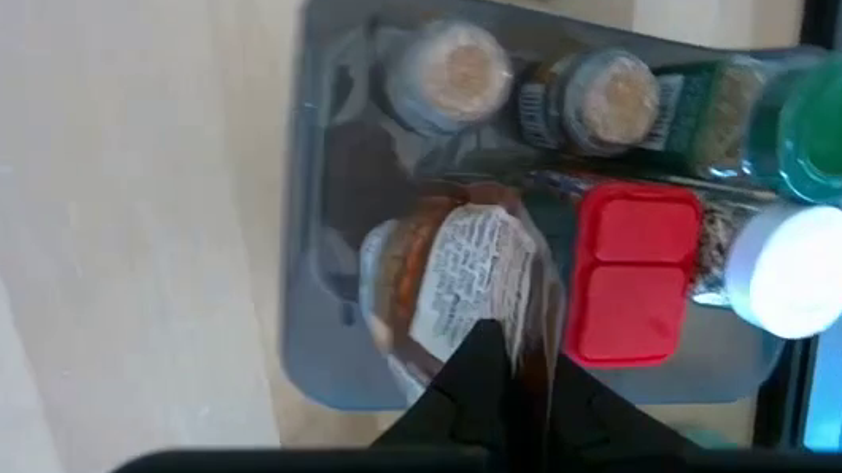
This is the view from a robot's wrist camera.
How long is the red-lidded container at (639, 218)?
0.065 m.
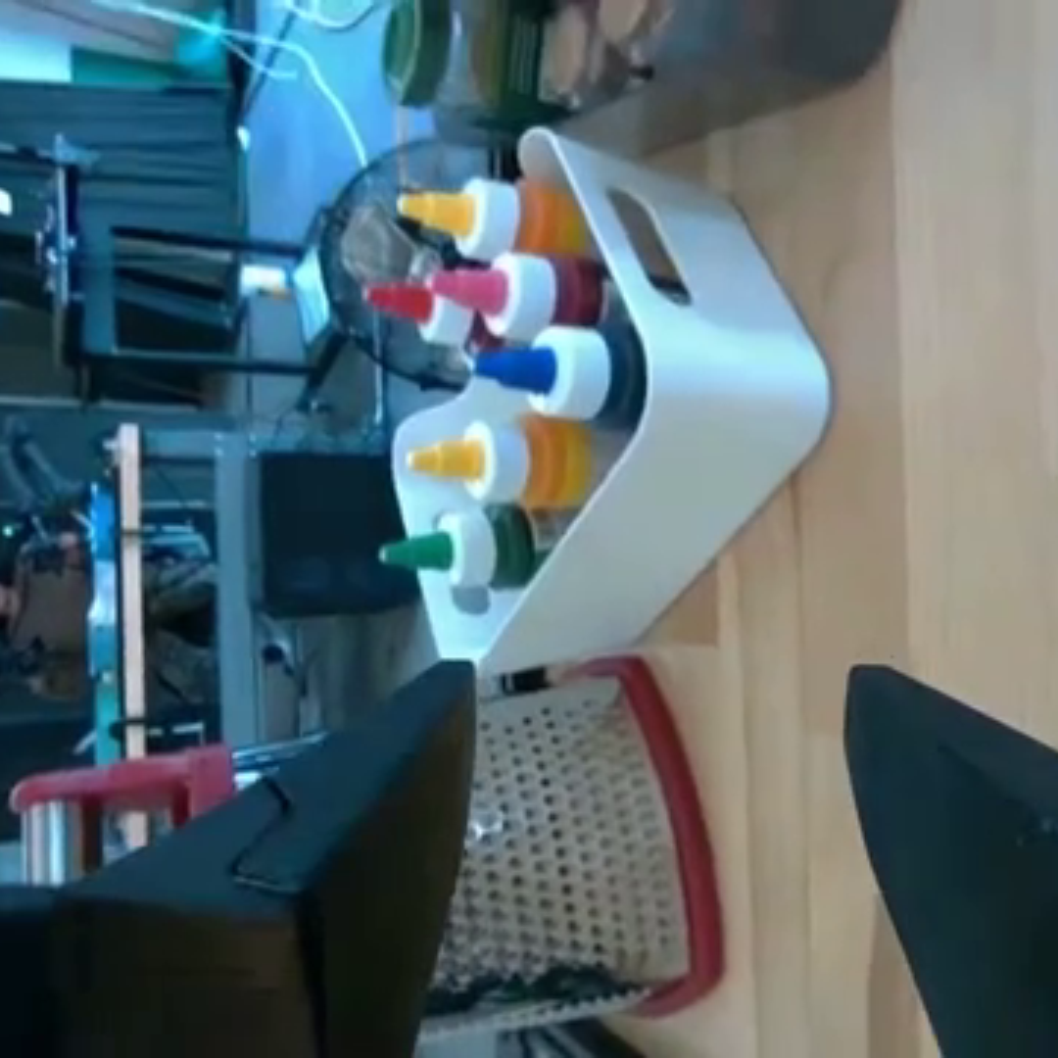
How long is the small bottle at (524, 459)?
0.064 m.
